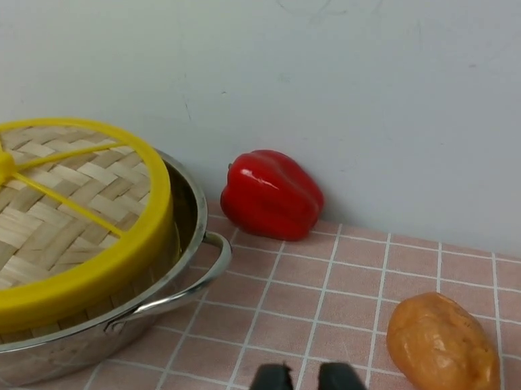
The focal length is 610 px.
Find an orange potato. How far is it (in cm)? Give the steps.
Pixel: (442, 350)
Edge pixels: (412, 383), (480, 324)
Span in the image = sqrt((480 - 412)^2 + (383 - 324)^2) = 90 px
Real span ≈ 6.1 cm
Depth = focal length * real span / span in the image = 610 * 6.1 / 90 = 41.3 cm
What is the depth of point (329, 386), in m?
0.106
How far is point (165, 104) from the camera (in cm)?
57.0
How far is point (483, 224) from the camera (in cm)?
56.3
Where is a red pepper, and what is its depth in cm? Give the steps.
Pixel: (271, 195)
Edge pixels: (226, 182), (323, 209)
Span in the image = sqrt((323 - 226)^2 + (209 - 182)^2) = 101 px
Real span ≈ 9.1 cm
Depth = focal length * real span / span in the image = 610 * 9.1 / 101 = 55.0 cm
